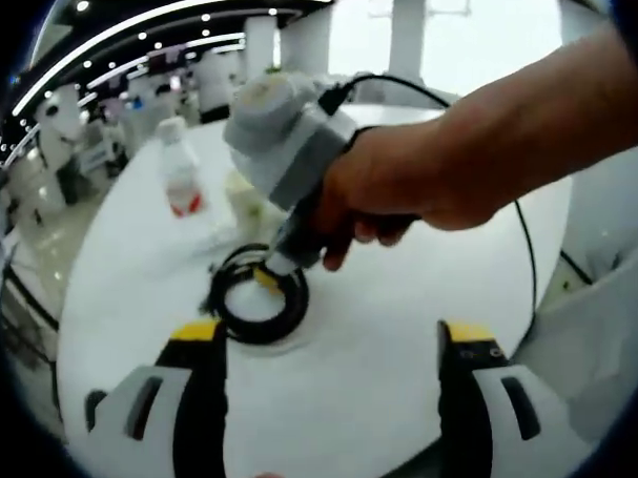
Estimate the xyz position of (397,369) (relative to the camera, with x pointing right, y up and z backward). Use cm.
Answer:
(7.0, -12.1, -17.1)

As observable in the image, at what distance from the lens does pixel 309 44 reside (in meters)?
3.526

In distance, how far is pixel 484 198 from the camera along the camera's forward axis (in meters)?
0.080

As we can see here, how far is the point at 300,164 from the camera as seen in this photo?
0.400 ft

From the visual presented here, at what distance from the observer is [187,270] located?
25.1 centimetres

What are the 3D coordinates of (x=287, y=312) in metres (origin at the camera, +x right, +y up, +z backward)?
(-0.031, -0.070, -0.205)

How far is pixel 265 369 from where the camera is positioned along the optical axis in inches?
6.80

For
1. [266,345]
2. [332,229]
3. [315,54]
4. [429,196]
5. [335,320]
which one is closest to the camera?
[429,196]

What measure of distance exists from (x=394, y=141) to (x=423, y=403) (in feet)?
0.680

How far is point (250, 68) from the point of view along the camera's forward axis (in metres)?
3.826

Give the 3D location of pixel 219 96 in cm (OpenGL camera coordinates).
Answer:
(-112.6, 155.4, -191.5)

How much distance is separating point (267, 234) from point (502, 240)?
0.393m

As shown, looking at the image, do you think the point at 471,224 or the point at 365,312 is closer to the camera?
the point at 471,224

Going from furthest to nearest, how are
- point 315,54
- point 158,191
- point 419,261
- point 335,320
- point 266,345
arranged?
1. point 315,54
2. point 158,191
3. point 419,261
4. point 335,320
5. point 266,345

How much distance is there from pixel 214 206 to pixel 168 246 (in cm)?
10.9

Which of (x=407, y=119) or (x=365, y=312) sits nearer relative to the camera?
(x=365, y=312)

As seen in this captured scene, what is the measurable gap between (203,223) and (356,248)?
0.200 m

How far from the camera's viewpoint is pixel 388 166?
0.097 meters

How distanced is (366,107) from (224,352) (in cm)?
130.2

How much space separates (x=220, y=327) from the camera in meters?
0.098

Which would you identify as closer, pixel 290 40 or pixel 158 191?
pixel 158 191

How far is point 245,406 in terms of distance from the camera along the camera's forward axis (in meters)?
0.144

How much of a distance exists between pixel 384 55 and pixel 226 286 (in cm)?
370.1
